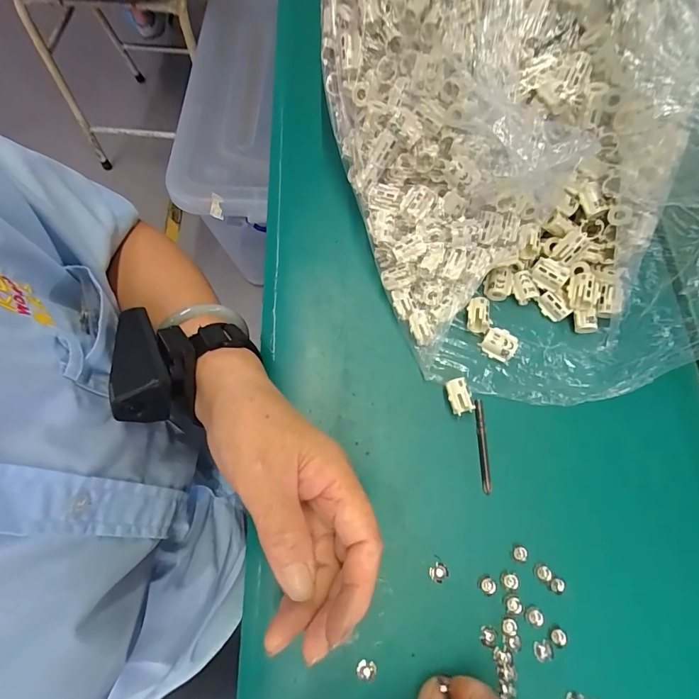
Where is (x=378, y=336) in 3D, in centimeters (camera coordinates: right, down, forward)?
(2.0, -0.9, 27.6)

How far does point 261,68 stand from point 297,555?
1027mm

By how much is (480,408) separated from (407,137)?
0.18m

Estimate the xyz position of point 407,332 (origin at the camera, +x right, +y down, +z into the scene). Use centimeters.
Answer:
(4.0, -1.2, 27.5)

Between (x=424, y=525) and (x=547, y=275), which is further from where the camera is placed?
(x=547, y=275)

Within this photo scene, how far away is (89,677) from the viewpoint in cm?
19.3

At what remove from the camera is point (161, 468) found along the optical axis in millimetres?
259

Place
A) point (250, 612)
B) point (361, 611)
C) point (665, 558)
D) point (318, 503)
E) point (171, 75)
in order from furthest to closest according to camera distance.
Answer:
point (171, 75), point (665, 558), point (250, 612), point (318, 503), point (361, 611)

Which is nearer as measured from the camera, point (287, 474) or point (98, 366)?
point (287, 474)

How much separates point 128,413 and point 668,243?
31.5 centimetres

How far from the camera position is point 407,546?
0.24 m

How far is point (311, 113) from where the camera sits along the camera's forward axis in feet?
1.25

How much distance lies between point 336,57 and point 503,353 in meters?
0.23

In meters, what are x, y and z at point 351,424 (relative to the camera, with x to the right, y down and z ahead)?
(0.002, 0.049, 0.260)

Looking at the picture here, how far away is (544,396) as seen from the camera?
0.26m

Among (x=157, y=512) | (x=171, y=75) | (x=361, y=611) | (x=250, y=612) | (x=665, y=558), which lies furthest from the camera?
(x=171, y=75)

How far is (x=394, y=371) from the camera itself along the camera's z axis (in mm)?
270

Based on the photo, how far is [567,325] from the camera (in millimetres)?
285

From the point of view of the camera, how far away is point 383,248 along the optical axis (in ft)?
0.90

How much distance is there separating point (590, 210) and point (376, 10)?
0.19 meters

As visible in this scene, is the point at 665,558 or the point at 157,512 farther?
the point at 665,558

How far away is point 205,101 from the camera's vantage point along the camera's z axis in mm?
885
